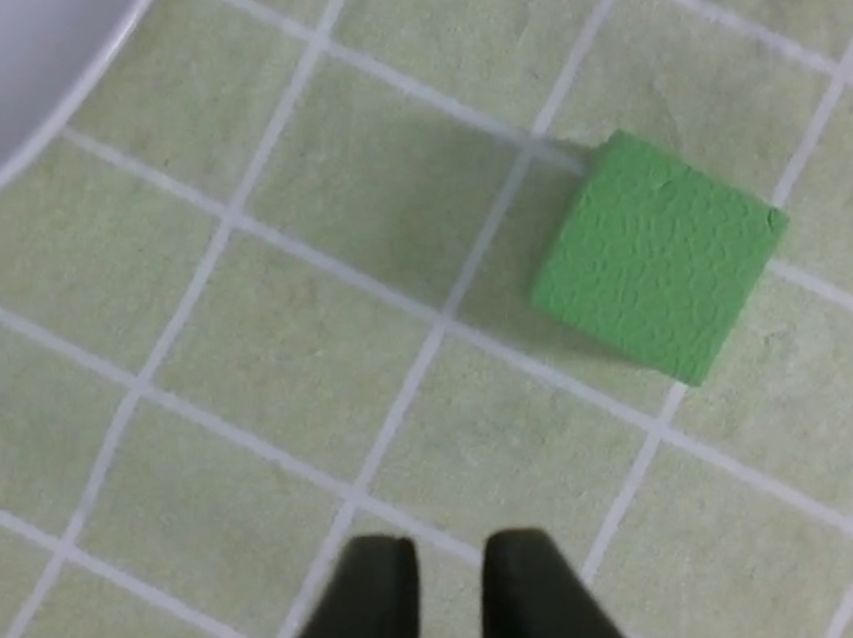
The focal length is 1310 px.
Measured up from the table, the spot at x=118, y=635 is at 0 centimetres.
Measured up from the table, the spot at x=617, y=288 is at 3 centimetres.
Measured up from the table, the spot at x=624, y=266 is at 3 centimetres.
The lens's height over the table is 27 centimetres.
